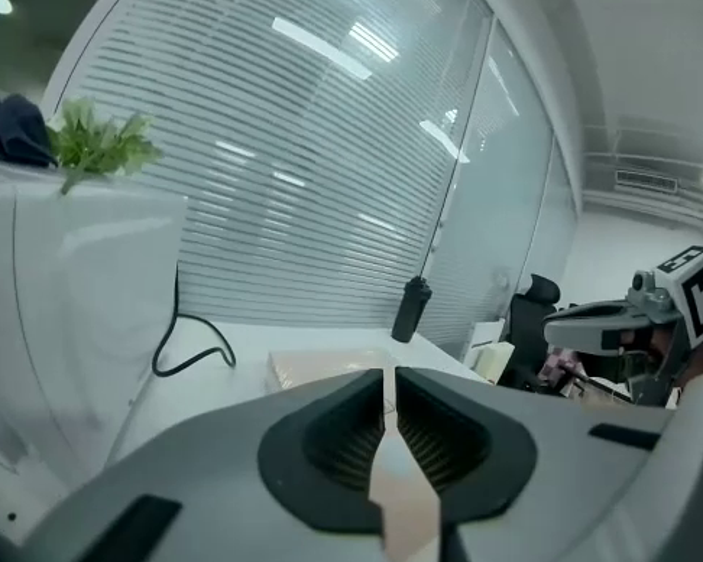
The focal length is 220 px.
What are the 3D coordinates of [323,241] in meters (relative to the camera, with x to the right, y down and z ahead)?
(-0.075, -0.101, 0.566)

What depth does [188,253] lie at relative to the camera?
422mm

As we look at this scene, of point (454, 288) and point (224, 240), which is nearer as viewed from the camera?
point (224, 240)

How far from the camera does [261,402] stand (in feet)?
0.260

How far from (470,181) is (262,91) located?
2.552ft

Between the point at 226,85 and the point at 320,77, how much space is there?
220mm

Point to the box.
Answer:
(327, 366)

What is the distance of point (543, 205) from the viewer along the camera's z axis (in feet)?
3.961

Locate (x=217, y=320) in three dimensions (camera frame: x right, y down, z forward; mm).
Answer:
(-311, 94, 483)

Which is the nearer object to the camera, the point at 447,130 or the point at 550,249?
the point at 447,130

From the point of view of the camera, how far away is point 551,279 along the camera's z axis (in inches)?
76.88

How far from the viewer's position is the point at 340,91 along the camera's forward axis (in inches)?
17.19

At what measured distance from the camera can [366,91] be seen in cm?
46.1

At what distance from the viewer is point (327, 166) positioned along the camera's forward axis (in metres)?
0.500

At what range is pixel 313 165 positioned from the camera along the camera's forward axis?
1.585 feet

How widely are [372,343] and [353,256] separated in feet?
0.840

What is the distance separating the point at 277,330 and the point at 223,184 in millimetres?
352

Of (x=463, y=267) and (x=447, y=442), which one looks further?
(x=463, y=267)
